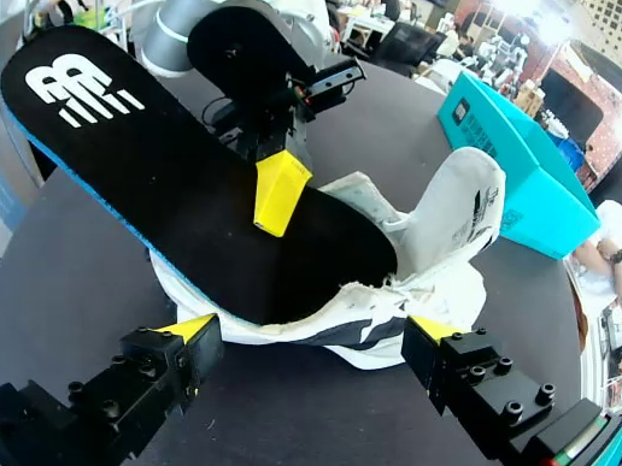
(1) Distance to the shoe at x=453, y=219 exceeds distance to the insole at x=187, y=170 by how much?
Solution: 2.8 cm
(2) What's the distance to the spot at x=131, y=213 from the camera position?
Solution: 7.4 cm
(3) How far are the insole at x=187, y=170 and the shoe at x=453, y=219 from each other?
Solution: 13.5 cm
(4) Please tell me whether the spot at x=282, y=66 or the spot at x=176, y=338 is farther from the camera.
Solution: the spot at x=282, y=66
(5) Camera distance of the spot at x=233, y=411?
Solution: 15.5 cm
(6) How far is the spot at x=514, y=121 from where the picture was taken?
Solution: 46.4 cm
